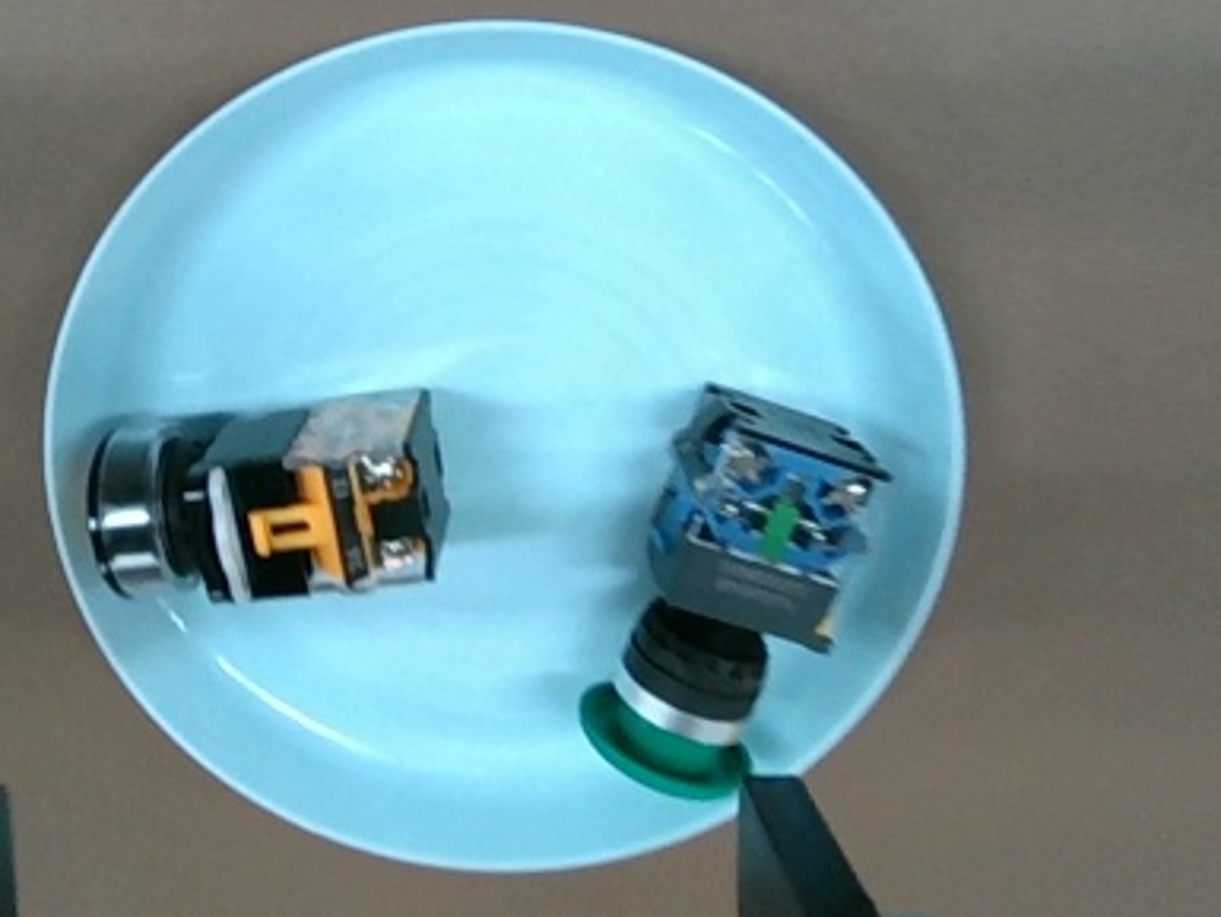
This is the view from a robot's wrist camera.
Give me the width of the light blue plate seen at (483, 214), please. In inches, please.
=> Something like 7.3 in.
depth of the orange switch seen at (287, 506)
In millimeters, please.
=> I'd say 235 mm.
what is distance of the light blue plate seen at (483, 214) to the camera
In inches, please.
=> Somewhere near 9.9 in.
